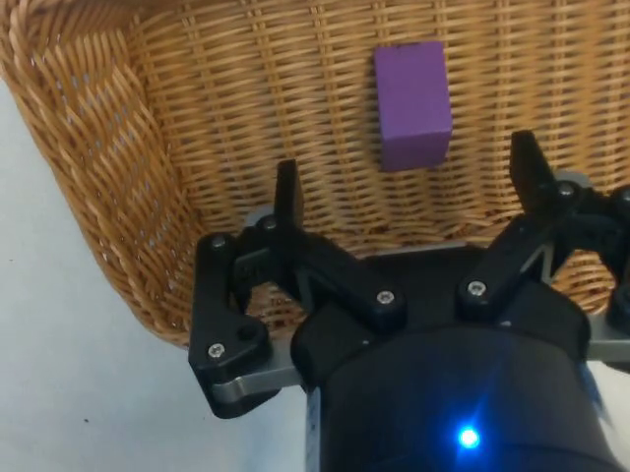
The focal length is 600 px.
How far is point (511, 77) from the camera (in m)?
0.271
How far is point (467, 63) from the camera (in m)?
0.268
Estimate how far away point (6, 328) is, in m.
0.395
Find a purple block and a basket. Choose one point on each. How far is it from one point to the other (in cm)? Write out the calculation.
Purple block: pixel (411, 83), depth: about 25.9 cm
Basket: pixel (162, 107), depth: about 28.4 cm
Gap across the image: about 11.4 cm
Depth gap = 28.4 - 25.9 = 2.5 cm
Straight-line distance = sqrt(gap across the image^2 + depth gap^2) = sqrt(11.4^2 + 2.5^2) = 11.7 cm
